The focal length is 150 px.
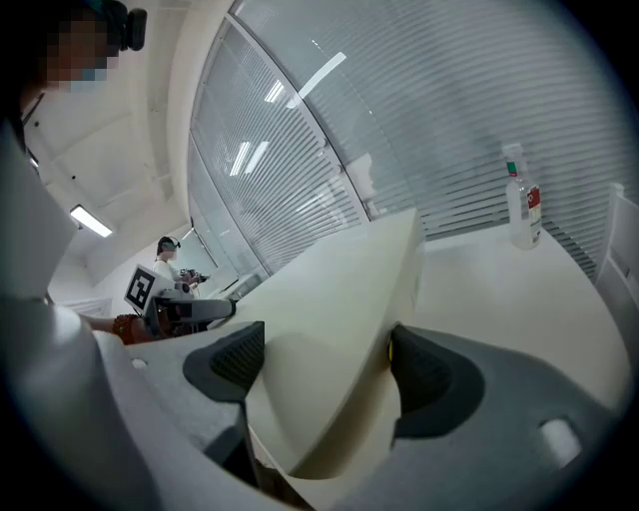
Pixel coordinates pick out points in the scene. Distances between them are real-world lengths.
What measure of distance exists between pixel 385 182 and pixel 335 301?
1.519 ft

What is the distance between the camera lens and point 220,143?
823mm

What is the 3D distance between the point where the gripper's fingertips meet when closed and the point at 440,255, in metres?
0.399

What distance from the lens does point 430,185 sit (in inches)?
14.18

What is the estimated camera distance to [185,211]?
2.897 m

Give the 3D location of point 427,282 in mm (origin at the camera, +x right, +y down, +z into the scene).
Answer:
(247, 74, 301)

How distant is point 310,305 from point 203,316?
152 mm

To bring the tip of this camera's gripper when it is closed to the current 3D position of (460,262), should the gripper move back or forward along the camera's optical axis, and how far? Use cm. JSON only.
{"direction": "forward", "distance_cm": 16.6}

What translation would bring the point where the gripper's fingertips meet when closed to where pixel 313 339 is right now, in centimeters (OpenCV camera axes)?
(0.2, 0.1, -2.2)

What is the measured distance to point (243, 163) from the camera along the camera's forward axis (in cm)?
78.9

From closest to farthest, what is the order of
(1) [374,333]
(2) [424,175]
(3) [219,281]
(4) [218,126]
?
(1) [374,333] < (2) [424,175] < (4) [218,126] < (3) [219,281]

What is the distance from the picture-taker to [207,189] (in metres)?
1.315

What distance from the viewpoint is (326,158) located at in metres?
0.503

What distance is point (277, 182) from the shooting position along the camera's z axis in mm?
711

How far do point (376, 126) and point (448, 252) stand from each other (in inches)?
16.19

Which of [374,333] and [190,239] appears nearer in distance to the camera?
[374,333]

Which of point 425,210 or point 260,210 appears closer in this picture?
point 425,210

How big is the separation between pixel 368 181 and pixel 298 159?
317 millimetres

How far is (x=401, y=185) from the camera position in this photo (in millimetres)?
412

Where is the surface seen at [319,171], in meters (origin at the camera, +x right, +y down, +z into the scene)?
(-0.006, -0.312, 0.551)

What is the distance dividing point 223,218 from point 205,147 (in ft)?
2.309

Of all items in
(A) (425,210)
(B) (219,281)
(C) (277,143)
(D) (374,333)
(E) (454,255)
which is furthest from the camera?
(B) (219,281)

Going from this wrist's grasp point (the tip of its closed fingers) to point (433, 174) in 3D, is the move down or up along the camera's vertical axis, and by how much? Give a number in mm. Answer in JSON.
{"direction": "up", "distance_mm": 270}

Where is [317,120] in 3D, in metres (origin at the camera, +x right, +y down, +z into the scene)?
(-0.012, -0.456, 0.430)

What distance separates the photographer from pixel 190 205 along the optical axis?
2276 millimetres

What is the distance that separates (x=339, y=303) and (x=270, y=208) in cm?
86.5

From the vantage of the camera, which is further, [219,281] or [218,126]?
[219,281]
